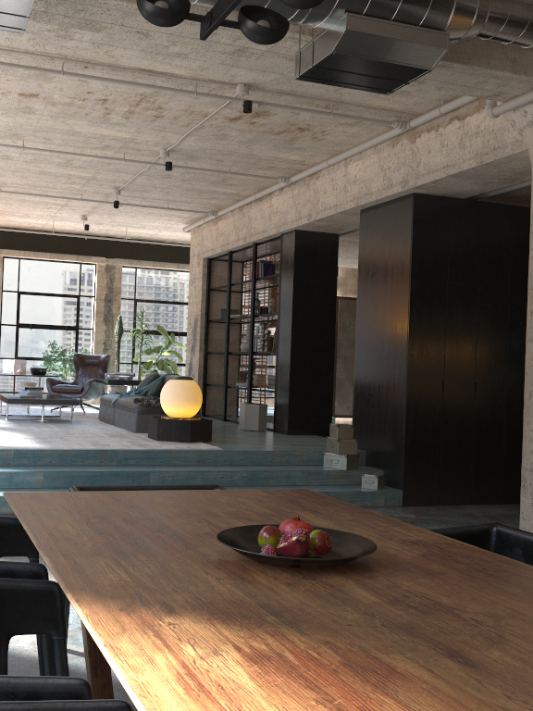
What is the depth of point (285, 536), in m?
2.219
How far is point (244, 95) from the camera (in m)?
6.900
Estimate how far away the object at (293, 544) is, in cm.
219.5
